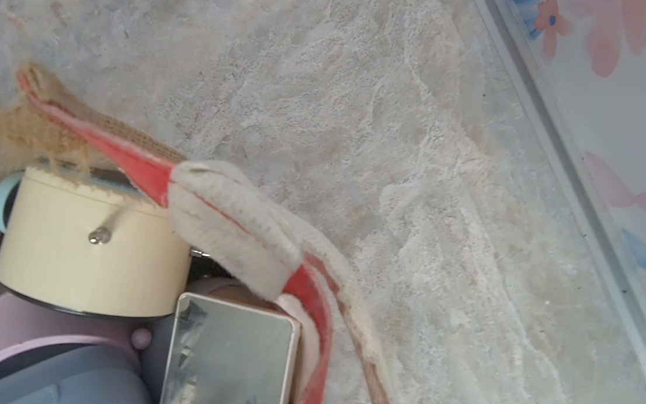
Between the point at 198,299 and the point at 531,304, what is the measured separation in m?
0.27

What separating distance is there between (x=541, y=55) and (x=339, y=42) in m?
0.19

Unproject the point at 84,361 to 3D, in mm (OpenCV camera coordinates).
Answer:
(-119, 74, 185)

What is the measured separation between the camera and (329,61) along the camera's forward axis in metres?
0.37

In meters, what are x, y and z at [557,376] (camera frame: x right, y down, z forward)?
(0.184, 0.129, 0.312)

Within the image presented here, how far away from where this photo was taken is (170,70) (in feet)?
1.23

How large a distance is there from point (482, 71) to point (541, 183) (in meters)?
0.11

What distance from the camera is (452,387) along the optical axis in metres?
0.31

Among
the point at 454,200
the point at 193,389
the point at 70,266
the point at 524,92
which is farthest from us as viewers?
the point at 524,92

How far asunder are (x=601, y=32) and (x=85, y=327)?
15.72 inches

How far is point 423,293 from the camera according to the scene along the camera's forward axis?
12.86 inches

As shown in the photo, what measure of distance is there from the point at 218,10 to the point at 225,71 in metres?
0.06

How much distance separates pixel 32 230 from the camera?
0.17 metres

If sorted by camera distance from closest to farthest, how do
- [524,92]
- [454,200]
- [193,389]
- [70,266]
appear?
[70,266]
[193,389]
[454,200]
[524,92]

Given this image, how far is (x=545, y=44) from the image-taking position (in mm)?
373

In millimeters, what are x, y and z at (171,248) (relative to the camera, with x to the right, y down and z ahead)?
(-75, 22, 190)

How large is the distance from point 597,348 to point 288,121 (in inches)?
12.15

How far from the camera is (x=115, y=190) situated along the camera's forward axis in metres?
0.17

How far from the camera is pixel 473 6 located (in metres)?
0.38

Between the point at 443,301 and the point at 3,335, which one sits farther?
the point at 443,301

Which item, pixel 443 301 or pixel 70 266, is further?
pixel 443 301

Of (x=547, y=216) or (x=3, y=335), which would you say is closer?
(x=3, y=335)

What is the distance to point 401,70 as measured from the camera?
1.213 ft
